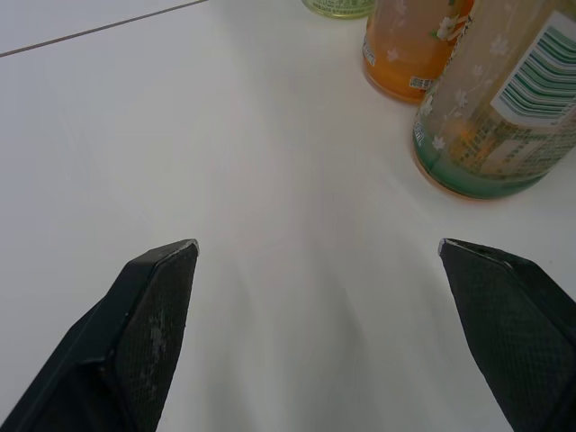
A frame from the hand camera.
Comparing the spot at (301, 202) with the spot at (488, 335), the nearer to the camera is the spot at (488, 335).
Comparing the spot at (237, 228) with the spot at (251, 336), the nearer to the camera is the spot at (251, 336).
Comparing the spot at (386, 65) with the spot at (395, 325), the nearer to the camera is the spot at (395, 325).
The picture puts the spot at (283, 412) at a depth of twelve centimetres.
